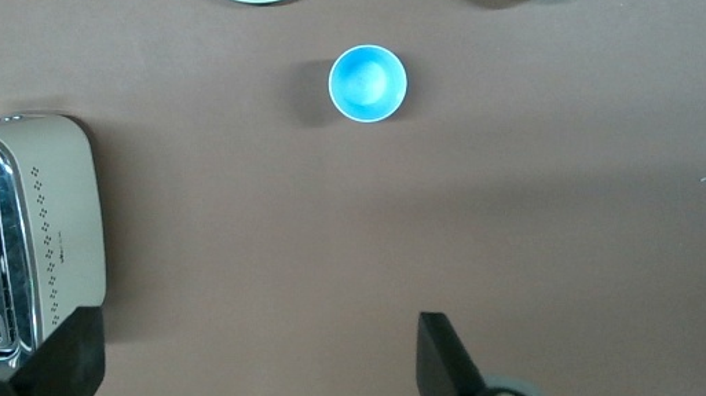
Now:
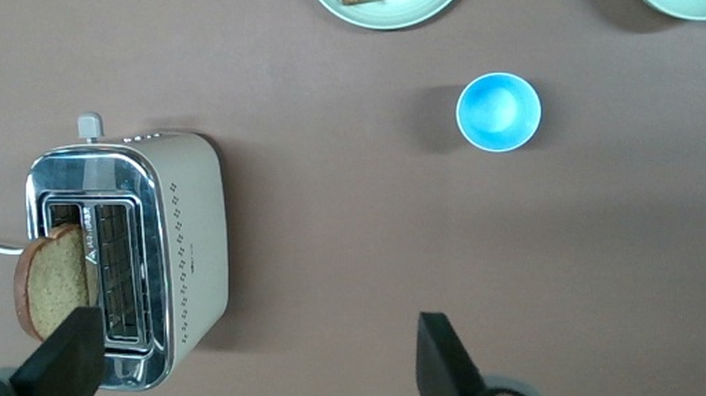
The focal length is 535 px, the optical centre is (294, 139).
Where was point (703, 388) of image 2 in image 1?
[548, 326]
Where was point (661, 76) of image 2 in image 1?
[510, 48]
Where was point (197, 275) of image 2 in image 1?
[68, 265]
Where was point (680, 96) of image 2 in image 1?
[526, 67]
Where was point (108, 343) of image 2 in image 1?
out of view
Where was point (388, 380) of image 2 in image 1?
[275, 353]
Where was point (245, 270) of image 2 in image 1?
[124, 256]
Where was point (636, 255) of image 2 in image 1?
[494, 213]
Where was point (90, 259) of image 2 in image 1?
out of view
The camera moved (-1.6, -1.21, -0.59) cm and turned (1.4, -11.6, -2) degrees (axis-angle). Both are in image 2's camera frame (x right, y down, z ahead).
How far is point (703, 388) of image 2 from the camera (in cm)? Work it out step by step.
Match in image 1: (548, 326)
Lens distortion: small
Corrected for the turn = (548, 326) rotated by (-1.4, 11.6, 2) degrees = (692, 378)
Parallax in x = 692 − 703 = -11 px
Pixels from centre = 692 − 294 = 398 px
Depth = (focal length × move right − pixels from centre × move ahead) ÷ parallax = (535 × (-1.6) − 398 × (-0.59)) ÷ (-11) = (-856 − (-234.82)) ÷ (-11) = -621.18 ÷ (-11) = 56.5 cm
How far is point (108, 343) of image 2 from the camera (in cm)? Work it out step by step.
Match in image 1: out of view, so can't triangulate
Estimated depth ≈ 53.9 cm
